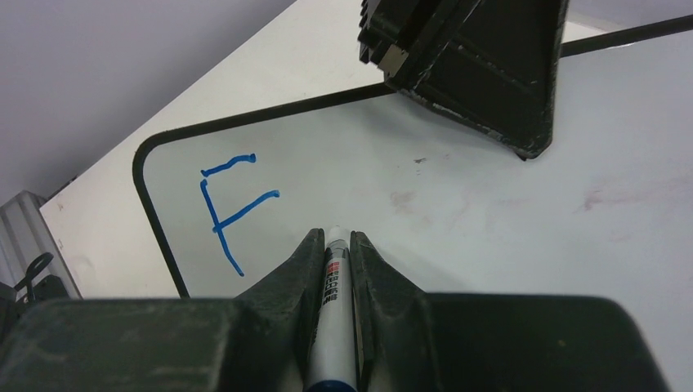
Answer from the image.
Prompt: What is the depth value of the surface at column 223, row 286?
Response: ~0.212 m

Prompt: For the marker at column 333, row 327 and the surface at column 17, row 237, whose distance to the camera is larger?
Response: the surface at column 17, row 237

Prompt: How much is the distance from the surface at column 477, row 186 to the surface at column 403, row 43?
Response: ~0.086 m

